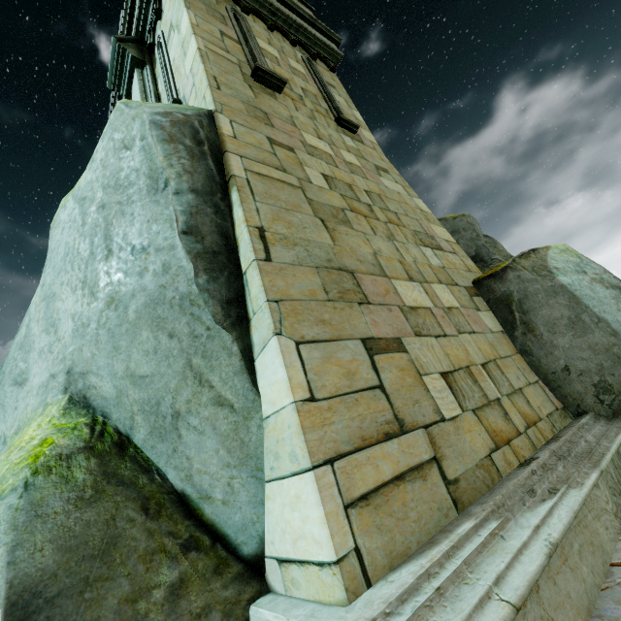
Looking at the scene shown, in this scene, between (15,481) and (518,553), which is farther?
(15,481)

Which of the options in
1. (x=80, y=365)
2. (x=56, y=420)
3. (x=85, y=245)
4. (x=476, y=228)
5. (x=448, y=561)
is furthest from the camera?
(x=476, y=228)

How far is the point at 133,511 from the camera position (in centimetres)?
158

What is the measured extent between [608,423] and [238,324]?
3.88m

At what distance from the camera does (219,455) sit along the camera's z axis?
179cm

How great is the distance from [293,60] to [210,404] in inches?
256

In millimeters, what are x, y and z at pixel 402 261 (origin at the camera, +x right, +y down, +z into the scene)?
(995, -532, 3369)

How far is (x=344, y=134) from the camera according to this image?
5234 mm

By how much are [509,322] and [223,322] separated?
11.4ft

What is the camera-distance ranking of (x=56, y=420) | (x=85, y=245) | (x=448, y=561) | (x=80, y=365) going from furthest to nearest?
(x=85, y=245), (x=80, y=365), (x=56, y=420), (x=448, y=561)

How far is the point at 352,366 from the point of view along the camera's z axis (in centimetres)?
197

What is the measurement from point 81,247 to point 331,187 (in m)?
2.48

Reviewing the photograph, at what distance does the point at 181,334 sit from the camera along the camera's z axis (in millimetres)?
1981

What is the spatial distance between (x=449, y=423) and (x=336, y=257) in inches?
60.3

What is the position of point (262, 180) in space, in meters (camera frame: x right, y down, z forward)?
(-0.43, -1.16, 2.77)

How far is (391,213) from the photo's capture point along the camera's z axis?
4109mm

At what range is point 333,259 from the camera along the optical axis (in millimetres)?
2621

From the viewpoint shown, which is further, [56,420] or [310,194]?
[310,194]

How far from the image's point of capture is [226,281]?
2107 millimetres

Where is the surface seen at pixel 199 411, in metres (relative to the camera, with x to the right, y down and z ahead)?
(-0.67, 0.61, 1.87)

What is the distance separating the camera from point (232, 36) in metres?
4.67

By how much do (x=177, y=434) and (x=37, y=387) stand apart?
50.7 inches

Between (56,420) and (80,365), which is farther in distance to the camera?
(80,365)
